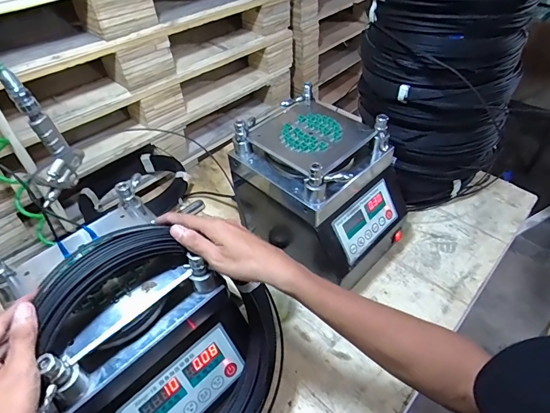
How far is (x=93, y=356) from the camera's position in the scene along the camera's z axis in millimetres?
417

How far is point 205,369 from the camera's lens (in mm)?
496

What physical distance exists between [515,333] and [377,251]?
115.7cm

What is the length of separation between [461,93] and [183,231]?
1.724 feet

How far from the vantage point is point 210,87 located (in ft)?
4.063

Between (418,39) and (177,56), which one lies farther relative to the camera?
(177,56)

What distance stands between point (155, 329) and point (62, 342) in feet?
0.310

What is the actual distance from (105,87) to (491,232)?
991mm

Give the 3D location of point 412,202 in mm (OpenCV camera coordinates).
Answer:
(336, -11, 868)

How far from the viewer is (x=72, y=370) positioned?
386 mm

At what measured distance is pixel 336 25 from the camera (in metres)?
1.513

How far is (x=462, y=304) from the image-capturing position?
0.695 m

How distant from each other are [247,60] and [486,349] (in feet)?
4.861

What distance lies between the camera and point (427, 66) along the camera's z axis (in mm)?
621

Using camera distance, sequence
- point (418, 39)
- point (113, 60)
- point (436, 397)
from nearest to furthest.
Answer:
point (436, 397)
point (418, 39)
point (113, 60)

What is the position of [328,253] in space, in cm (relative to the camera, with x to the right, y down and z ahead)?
(9.2, 8.0, 61.6)

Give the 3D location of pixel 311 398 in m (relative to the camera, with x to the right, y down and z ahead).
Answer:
(0.060, 0.315, 0.600)

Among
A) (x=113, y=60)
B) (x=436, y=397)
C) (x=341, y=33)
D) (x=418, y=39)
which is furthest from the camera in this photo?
(x=341, y=33)

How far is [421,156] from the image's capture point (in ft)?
2.553

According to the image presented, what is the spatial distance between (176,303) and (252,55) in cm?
96.7

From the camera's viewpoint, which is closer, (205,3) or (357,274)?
(357,274)

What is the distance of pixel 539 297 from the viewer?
1607 mm
